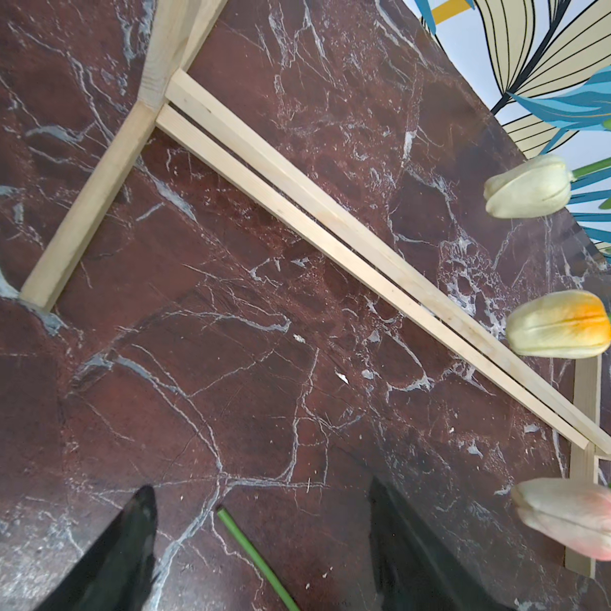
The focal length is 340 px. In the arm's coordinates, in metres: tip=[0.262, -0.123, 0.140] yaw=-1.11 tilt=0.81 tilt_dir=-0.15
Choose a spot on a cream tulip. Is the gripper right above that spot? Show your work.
Cream tulip: pixel (543, 189)
Where the gripper would land: (152, 428)
Error right in the picture ~ 0.181 m
Error up in the picture ~ 0.128 m
Picture right, in the arm's axes = (cos(yaw), sin(yaw)) = (cos(-1.11), sin(-1.11)) = (0.445, -0.896)
Picture up, in the arm's axes = (-sin(yaw), cos(yaw)) = (0.896, 0.445)
Move = error right * picture right + error up * picture up = 0.181 * (0.445, -0.896) + 0.128 * (0.896, 0.445) = (0.195, -0.105) m
Target = tip + move = (0.262, -0.123) + (0.195, -0.105) = (0.457, -0.228) m
Distance to move = sqrt(0.195**2 + (-0.105)**2) = 0.221 m
Lined up (within 0.02 m)? 0.221 >= 0.02, so no
